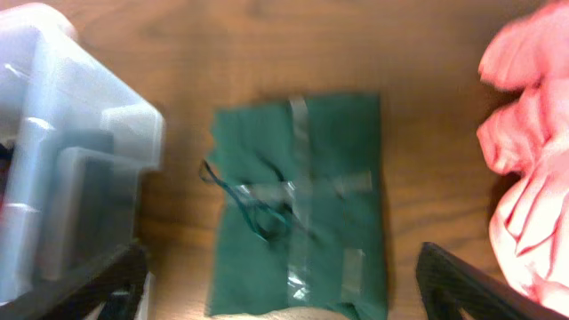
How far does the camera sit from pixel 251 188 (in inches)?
8.77

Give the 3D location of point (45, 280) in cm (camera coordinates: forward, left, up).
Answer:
(16.9, 14.0, -7.2)

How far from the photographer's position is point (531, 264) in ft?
0.611

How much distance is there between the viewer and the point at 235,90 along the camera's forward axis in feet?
0.986

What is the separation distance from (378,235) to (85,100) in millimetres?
240

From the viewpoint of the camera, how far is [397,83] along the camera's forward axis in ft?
0.850

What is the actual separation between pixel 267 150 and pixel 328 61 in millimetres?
119

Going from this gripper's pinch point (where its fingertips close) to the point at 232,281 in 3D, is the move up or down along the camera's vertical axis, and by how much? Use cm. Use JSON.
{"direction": "down", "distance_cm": 5.3}

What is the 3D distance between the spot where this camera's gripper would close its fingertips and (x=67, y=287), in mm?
57

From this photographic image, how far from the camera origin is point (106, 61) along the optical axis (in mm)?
358

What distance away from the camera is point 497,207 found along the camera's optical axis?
0.203m

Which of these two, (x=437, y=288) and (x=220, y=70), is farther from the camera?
(x=220, y=70)

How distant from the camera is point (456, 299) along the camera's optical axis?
0.248 feet

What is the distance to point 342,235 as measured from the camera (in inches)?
7.97

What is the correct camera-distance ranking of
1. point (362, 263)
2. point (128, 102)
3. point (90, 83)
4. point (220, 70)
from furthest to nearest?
point (220, 70) > point (128, 102) > point (90, 83) > point (362, 263)

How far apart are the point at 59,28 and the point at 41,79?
0.140ft

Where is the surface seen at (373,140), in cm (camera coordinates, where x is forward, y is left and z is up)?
(22.6, -7.2, 1.4)

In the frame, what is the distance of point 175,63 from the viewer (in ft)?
1.080

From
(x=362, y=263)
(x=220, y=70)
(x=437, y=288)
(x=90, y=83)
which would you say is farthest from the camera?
(x=220, y=70)

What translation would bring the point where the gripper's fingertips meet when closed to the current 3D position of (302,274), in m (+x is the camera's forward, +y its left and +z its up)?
(0.106, -0.015, -0.046)

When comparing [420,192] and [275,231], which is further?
[420,192]

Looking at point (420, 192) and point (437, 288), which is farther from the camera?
point (420, 192)

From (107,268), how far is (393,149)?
0.739 ft

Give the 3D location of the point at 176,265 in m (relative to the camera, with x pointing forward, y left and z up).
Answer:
(0.272, 0.100, -0.101)

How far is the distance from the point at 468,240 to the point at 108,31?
1.494ft

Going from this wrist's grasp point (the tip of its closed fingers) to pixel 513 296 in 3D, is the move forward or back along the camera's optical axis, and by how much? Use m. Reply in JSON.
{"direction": "back", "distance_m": 0.033}

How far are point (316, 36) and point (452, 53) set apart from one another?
126mm
